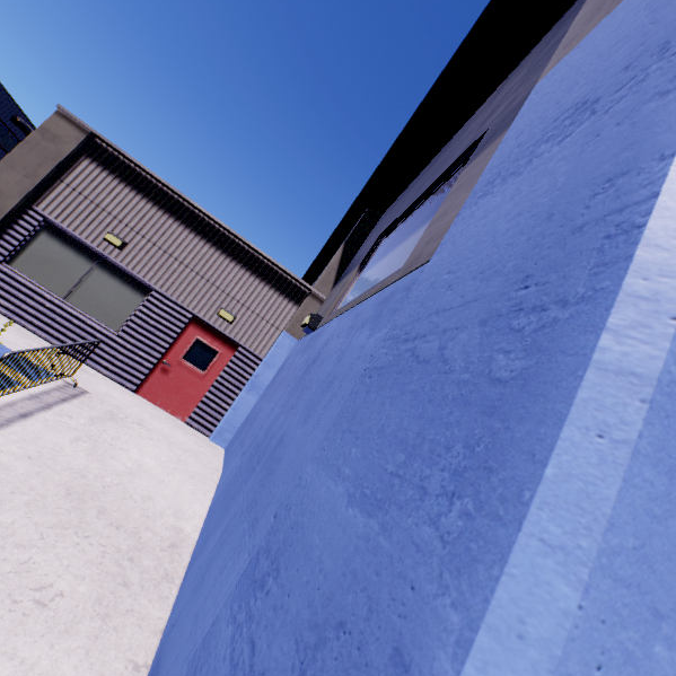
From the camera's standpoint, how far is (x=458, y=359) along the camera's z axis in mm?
788

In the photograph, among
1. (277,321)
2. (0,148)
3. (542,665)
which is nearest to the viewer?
(542,665)

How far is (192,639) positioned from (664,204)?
3.71 meters

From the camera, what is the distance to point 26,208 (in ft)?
30.0

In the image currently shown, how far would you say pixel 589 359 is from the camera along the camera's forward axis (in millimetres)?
485

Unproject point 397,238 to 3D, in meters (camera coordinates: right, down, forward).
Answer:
(1.14, -1.89, 6.83)

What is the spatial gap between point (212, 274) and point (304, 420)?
7.53 meters

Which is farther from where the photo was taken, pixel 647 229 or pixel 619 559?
pixel 647 229

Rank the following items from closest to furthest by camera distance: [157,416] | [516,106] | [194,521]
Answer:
[516,106]
[194,521]
[157,416]

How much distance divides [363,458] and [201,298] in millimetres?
10035

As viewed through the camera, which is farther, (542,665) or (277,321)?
(277,321)

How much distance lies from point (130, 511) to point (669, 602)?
225 inches

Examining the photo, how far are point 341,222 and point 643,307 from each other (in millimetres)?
13687

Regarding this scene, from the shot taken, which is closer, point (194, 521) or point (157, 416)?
point (194, 521)

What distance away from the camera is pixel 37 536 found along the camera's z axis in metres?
3.72

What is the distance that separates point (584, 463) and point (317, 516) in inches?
26.6

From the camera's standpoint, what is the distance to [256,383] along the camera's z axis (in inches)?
394

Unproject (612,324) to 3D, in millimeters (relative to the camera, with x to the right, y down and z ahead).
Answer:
(378, -19, 493)

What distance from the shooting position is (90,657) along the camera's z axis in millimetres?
3069

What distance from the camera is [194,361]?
9.95 m

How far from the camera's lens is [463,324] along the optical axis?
0.87 metres

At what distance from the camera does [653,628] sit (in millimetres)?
399

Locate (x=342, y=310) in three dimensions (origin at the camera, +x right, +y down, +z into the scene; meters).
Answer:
(0.09, -0.48, 6.40)
